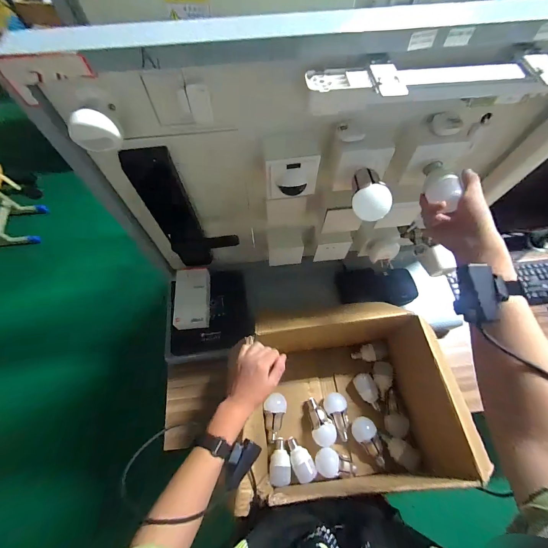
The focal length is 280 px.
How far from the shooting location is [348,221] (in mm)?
621

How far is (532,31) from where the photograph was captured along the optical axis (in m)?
0.351

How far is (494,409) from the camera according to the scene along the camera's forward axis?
1.079 feet

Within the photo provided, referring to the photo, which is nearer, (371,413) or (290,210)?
(290,210)

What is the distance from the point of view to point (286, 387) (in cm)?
77.0

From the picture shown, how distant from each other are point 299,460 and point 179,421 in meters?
0.335

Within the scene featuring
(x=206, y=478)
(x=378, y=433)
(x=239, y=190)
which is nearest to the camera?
(x=206, y=478)

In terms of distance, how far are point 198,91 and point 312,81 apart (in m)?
0.151

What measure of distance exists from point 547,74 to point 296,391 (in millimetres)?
762

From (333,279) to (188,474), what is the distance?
1.882ft

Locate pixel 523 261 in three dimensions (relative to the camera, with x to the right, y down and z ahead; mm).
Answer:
(857, -43, 958)

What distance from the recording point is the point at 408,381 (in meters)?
0.691

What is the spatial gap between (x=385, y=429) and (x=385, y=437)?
1.8cm

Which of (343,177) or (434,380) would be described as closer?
(343,177)

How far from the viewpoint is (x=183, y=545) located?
39.9cm

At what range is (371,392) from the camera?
0.742 meters

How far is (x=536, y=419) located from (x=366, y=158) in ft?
1.302

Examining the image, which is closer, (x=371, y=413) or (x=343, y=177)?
(x=343, y=177)

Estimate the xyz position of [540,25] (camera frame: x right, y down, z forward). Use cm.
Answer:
(32.9, -30.7, 34.5)

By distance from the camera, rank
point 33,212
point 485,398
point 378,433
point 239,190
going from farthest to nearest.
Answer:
point 33,212 → point 378,433 → point 239,190 → point 485,398

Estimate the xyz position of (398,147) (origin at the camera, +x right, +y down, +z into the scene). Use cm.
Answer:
(21.9, -22.3, 49.0)

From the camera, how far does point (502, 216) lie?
130.0cm

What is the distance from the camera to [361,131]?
1.413ft
